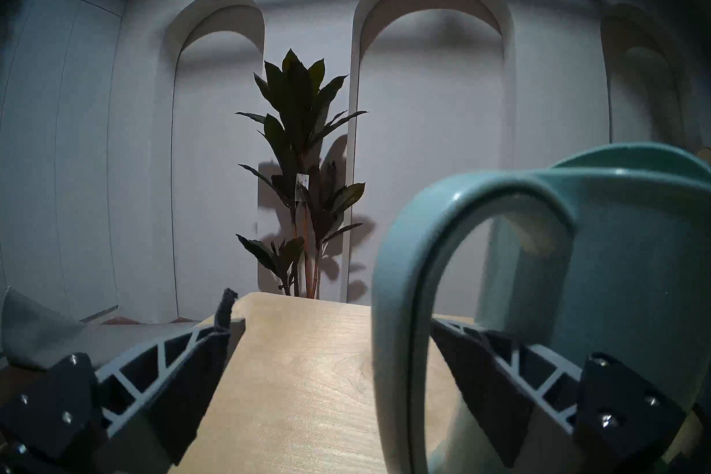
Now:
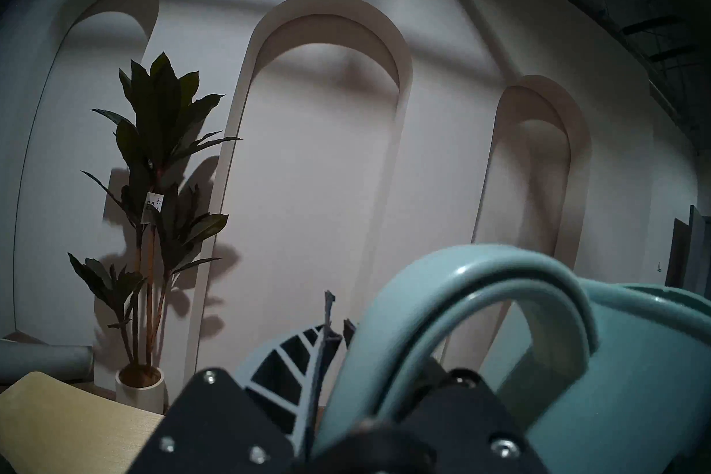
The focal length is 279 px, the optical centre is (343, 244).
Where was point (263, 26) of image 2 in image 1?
[361, 9]
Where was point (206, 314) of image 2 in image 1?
[351, 280]
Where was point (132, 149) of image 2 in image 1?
[279, 140]
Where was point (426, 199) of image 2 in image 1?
[555, 137]
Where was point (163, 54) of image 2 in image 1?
[290, 51]
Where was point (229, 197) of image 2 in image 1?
[360, 169]
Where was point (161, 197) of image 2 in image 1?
[307, 176]
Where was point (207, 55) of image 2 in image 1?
[320, 46]
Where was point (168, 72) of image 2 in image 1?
[298, 65]
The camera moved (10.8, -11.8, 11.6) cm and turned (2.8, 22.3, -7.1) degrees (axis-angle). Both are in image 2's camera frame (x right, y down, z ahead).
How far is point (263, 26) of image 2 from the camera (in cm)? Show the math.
Match in image 1: (361, 9)
Lens distortion: too large to triangulate
Depth by eye ≈ 122.1 cm
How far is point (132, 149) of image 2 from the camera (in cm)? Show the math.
Match in image 1: (279, 140)
Lens distortion: too large to triangulate
Depth by eye ≈ 91.7 cm
